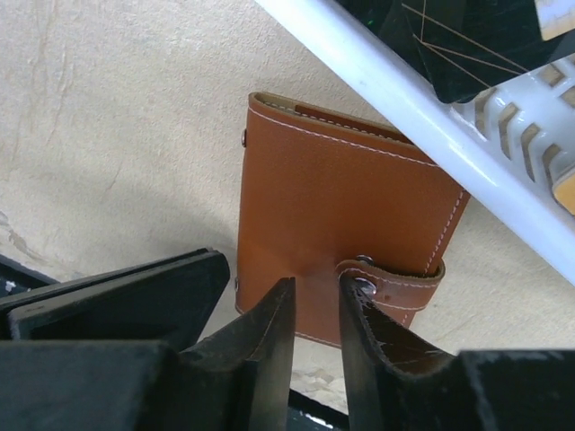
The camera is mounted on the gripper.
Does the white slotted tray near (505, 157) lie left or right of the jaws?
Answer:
Right.
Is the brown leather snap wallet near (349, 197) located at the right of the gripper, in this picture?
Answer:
Yep.
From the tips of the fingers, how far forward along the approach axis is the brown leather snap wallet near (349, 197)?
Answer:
15 mm.
